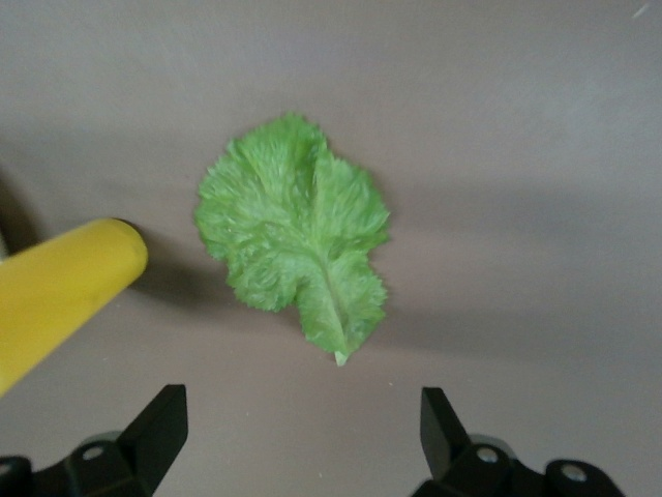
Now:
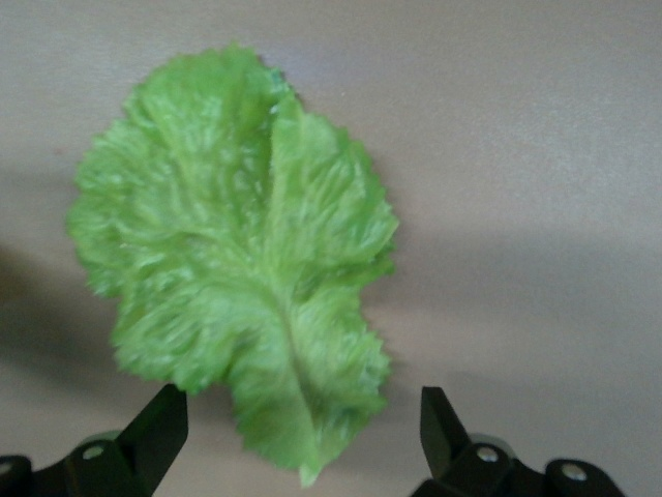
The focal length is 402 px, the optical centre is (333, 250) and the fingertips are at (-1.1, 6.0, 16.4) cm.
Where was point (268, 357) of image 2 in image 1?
[316, 291]
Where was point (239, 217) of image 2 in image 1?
[296, 212]
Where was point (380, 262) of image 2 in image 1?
[379, 235]
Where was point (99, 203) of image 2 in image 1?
[215, 206]
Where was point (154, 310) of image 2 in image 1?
[250, 266]
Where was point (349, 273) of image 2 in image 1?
[360, 242]
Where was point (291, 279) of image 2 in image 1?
[327, 246]
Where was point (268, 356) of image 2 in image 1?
[316, 290]
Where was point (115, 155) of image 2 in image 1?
[222, 178]
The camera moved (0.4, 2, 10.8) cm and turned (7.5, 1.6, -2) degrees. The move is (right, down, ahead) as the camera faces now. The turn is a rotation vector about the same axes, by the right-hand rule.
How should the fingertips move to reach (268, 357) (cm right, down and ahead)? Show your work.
Match in image 1: (316, 291)
Lens distortion: small
Without the rotation = (316, 291) rotated by (-7.5, -1.6, 2) degrees = (302, 344)
Shift in x = 302 − 268 = 34 px
Pixels from centre = 302 − 333 = -31 px
Depth = (focal length × move right − pixels from centre × move ahead) ÷ shift = (402 × 0.4 − (-31) × 10.8) ÷ 34 = (160.8 − (-334.8)) ÷ 34 = 495.6 ÷ 34 = 14.6 cm
Right of the camera = (x − centre x) × depth ÷ focal length = (268 − 333) × 14.6 ÷ 402 = -2.4 cm
Down from the camera = (y − centre y) × depth ÷ focal length = (357 − 250) × 14.6 ÷ 402 = 3.9 cm
From the fingertips = (right, down, depth) − fingertips = (-2.4, 3.9, 14.6) − (-1.1, 6.0, 16.4) = (-1.3, -2.1, -1.8) cm
If I closed now, would that point be between the fingertips? no
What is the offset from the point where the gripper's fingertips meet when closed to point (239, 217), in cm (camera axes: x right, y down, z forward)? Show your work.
Match in image 1: (296, 212)
Lens distortion: small
Without the rotation = (296, 212) rotated by (-7.5, -1.6, 2) degrees = (285, 263)
Shift in x = 285 − 239 = 46 px
Pixels from centre = 285 − 333 = -48 px
Depth = (focal length × move right − pixels from centre × move ahead) ÷ shift = (402 × 0.4 − (-48) × 10.8) ÷ 46 = (160.8 − (-518.4)) ÷ 46 = 679.2 ÷ 46 = 14.8 cm
Right of the camera = (x − centre x) × depth ÷ focal length = (239 − 333) × 14.8 ÷ 402 = -3.5 cm
Down from the camera = (y − centre y) × depth ÷ focal length = (217 − 250) × 14.8 ÷ 402 = -1.2 cm
From the fingertips = (right, down, depth) − fingertips = (-3.5, -1.2, 14.8) − (-1.1, 6.0, 16.4) = (-2.4, -7.2, -1.6) cm
If I closed now, would that point be between the fingertips? no
